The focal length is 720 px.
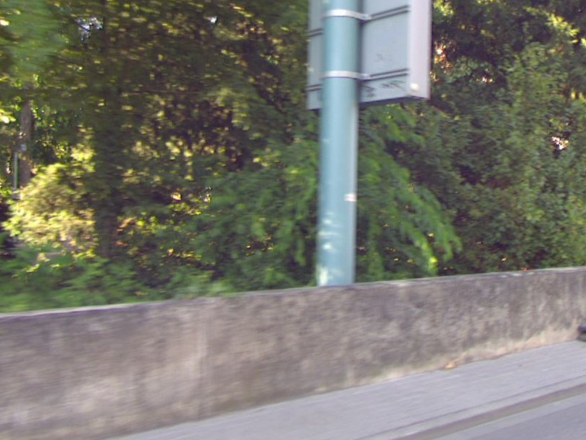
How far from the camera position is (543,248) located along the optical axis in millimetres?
10244

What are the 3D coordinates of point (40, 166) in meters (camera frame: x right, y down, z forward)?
(-4.24, -0.86, 11.91)

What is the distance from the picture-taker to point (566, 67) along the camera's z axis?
433 inches

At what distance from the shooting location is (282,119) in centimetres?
951

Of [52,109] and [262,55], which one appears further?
[262,55]

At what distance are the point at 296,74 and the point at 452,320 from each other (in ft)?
10.8

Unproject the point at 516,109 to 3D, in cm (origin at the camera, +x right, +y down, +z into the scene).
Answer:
(318, -152, 1038)

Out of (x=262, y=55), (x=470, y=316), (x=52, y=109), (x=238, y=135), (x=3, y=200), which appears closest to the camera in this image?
(x=470, y=316)

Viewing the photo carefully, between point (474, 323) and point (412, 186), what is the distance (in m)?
2.28

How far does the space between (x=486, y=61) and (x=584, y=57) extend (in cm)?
309

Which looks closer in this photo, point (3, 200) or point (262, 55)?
point (262, 55)

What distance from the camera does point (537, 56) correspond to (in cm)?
998

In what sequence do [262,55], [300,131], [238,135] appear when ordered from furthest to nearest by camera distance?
[262,55] > [238,135] > [300,131]

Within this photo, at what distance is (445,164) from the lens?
31.4ft

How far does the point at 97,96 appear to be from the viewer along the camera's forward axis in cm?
884

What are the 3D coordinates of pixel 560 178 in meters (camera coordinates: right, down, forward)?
(3.59, -0.53, 9.87)

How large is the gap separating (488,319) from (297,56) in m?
3.48

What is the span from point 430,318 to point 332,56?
2406mm

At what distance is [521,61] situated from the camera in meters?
11.7

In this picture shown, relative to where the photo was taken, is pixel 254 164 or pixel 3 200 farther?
pixel 3 200

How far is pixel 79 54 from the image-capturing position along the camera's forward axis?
875 cm

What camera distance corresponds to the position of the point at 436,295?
6.54 meters

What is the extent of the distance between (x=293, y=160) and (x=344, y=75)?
157 centimetres
